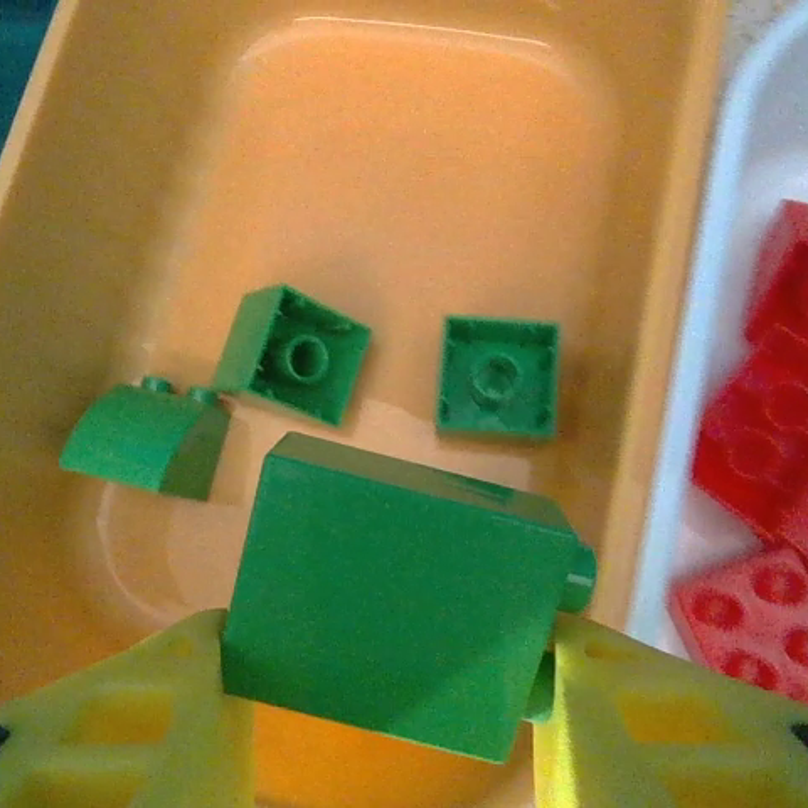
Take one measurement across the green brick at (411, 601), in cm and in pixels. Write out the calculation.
Real size ≈ 3.8 cm
Edge pixels: (242, 557), (549, 637)
Apparent size = √((549 − 242)² + (637 − 557)²) = 317 px
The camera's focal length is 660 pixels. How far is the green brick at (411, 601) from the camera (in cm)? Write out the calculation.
Depth = focal length × real size / apparent size = 660 × 3.8 / 317 = 7.9 cm
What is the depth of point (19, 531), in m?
0.181
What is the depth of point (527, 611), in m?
0.077
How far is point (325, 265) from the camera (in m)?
0.213
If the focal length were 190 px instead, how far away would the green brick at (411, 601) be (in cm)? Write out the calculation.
Depth = focal length × real size / apparent size = 190 × 3.8 / 317 = 2.3 cm
